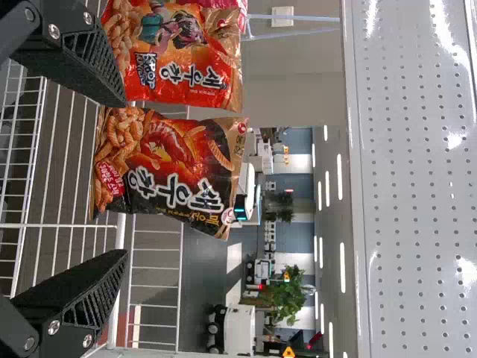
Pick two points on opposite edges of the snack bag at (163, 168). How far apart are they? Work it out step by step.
Physical size ≈ 19.2 cm
Endpoints: (94, 158), (238, 179)
Size in the image = sqrt((238 - 94)^2 + (179 - 158)^2) = 146 px
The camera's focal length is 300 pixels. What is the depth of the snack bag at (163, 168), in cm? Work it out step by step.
Depth = focal length * physical size / size in the image = 300 * 19.2 / 146 = 39.5 cm
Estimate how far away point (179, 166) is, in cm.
37.1
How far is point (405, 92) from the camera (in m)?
0.421
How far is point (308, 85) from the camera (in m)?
1.669
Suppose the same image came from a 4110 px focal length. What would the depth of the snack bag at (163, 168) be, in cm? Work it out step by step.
Depth = focal length * physical size / size in the image = 4110 * 19.2 / 146 = 540.5 cm
